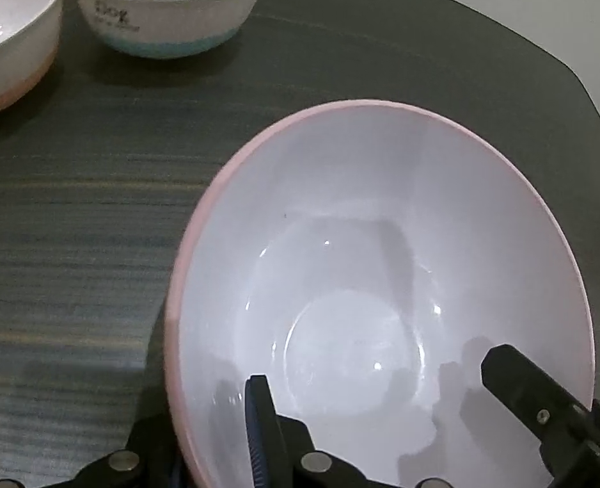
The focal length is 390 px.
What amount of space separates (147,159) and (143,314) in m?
0.07

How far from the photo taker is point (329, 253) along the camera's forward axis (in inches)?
5.45

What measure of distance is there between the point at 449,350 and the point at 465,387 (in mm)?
16

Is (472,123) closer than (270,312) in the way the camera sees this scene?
No

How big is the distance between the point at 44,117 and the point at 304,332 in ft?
0.48

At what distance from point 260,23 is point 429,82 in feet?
0.37

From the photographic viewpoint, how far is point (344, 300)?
0.456 ft

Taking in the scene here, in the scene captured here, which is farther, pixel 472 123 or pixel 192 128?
pixel 472 123

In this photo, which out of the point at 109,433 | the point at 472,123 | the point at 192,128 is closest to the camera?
the point at 109,433

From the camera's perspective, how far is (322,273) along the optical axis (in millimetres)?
137

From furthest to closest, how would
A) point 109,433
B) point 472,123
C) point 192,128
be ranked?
point 472,123, point 192,128, point 109,433

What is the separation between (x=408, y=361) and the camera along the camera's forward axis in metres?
0.14

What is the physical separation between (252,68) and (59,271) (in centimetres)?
13.7

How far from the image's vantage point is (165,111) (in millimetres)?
163

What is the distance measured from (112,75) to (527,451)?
0.24 m

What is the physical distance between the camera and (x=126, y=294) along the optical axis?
130 mm

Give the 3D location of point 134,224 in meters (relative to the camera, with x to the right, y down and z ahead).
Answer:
(-0.063, -0.008, 0.141)

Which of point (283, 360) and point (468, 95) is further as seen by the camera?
point (468, 95)

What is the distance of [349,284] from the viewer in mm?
141

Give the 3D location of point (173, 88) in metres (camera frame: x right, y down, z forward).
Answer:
(-0.057, -0.075, 0.169)

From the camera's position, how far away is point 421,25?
0.874 ft

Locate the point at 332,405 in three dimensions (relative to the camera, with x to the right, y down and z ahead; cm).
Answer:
(1.3, 5.3, 12.4)

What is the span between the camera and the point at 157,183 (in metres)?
0.15
